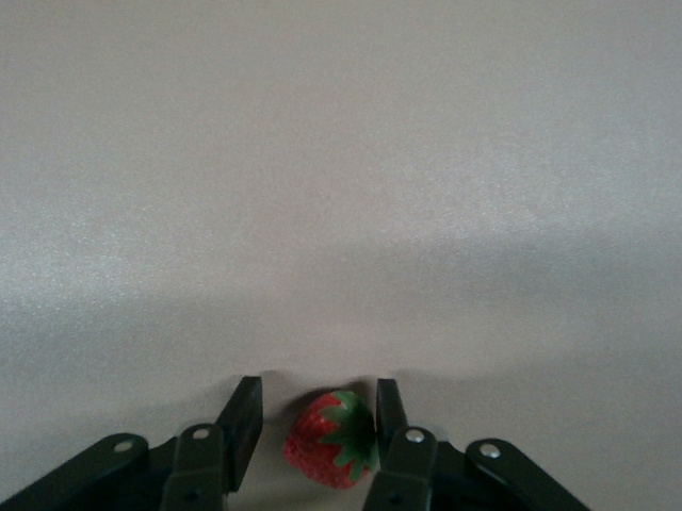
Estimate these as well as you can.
What is the distance between the camera and the strawberry? Round it. Say it as you would aloud.
fourteen centimetres
Confirm or deny: the strawberry is wider than 7 centimetres. True or false?
false
